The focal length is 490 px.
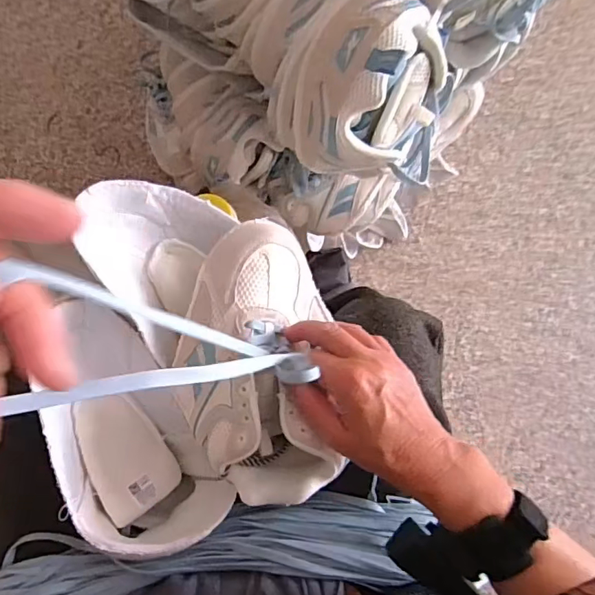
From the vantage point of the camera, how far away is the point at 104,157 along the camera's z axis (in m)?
0.939

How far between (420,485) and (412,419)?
4.3 cm

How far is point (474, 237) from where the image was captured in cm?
97.8

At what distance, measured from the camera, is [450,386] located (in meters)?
0.884

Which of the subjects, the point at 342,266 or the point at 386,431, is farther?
the point at 342,266

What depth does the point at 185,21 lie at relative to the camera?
1.885 ft

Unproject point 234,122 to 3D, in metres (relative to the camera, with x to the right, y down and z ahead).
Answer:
(-0.082, -0.210, 0.629)

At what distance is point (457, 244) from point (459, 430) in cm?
34.7

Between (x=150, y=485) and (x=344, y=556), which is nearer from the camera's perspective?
(x=344, y=556)

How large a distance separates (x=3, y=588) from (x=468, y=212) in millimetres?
936

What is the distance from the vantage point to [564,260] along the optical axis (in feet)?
3.247

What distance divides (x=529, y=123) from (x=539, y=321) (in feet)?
1.312

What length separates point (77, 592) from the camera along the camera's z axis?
36.7cm

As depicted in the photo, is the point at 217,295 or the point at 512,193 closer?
the point at 217,295

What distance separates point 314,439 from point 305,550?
3.87 inches

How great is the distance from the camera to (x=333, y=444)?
1.138ft

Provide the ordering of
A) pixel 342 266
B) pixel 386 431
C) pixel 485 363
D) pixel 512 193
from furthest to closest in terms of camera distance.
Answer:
pixel 512 193, pixel 485 363, pixel 342 266, pixel 386 431

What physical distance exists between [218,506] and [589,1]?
4.155 feet

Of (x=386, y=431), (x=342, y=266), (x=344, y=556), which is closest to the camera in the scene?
(x=386, y=431)

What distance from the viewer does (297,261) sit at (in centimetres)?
41.4

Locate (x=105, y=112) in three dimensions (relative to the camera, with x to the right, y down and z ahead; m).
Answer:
(-0.377, -0.350, 0.961)

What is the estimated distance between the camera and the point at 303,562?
37.0cm

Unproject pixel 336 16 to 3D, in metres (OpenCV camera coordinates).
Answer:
(0.028, -0.225, 0.439)
